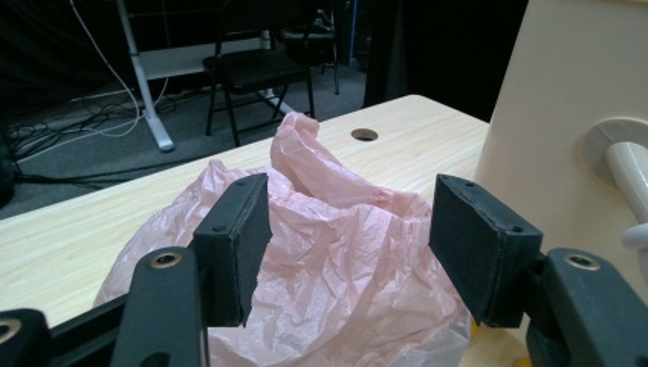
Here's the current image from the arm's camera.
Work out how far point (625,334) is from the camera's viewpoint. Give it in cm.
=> 4.9
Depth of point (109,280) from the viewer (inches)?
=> 7.1
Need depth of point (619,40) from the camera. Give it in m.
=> 0.125
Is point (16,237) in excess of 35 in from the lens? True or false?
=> False
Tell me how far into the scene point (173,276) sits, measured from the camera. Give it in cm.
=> 6.3
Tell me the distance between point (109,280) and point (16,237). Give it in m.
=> 0.310
